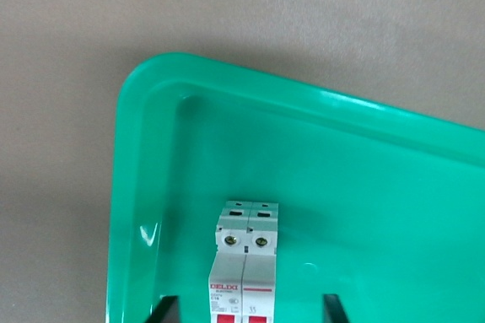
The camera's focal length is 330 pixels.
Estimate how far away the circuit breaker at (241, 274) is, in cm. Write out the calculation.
True size ≈ 3.5 cm
Edge pixels: (210, 274), (275, 276)
Apparent size = sqrt((275 - 210)^2 + (276 - 274)^2) = 65 px
Distance from the camera = focal length * true size / apparent size = 330 * 3.5 / 65 = 17.8 cm
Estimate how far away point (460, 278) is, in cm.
24.1
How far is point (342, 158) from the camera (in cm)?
20.9
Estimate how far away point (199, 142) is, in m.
0.209
